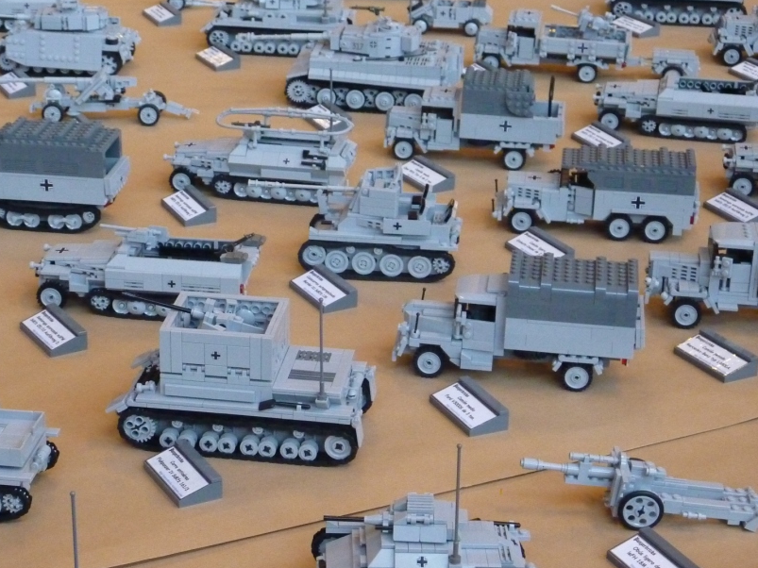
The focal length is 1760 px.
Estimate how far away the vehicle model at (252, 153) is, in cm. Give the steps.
Edge pixels: (164, 155), (356, 155)
Real size ≈ 18.9 cm
Apparent size = 356 - 164 = 192 px
Depth = focal length * real size / apparent size = 1760 * 18.9 / 192 = 173.2 cm
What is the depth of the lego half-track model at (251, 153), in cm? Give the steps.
Edge pixels: (174, 144), (355, 158)
Real size ≈ 17.8 cm
Apparent size = sqrt((355 - 174)^2 + (158 - 144)^2) = 182 px
Depth = focal length * real size / apparent size = 1760 * 17.8 / 182 = 172.1 cm
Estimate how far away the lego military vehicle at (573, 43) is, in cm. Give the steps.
Edge pixels: (477, 32), (700, 66)
Real size ≈ 27.1 cm
Apparent size = sqrt((700 - 477)^2 + (66 - 32)^2) = 226 px
Depth = focal length * real size / apparent size = 1760 * 27.1 / 226 = 211.0 cm
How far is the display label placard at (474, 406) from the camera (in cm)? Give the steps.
Edge pixels: (447, 386), (499, 431)
Real size ≈ 5.2 cm
Apparent size = sqrt((499 - 447)^2 + (431 - 386)^2) = 69 px
Depth = focal length * real size / apparent size = 1760 * 5.2 / 69 = 132.6 cm
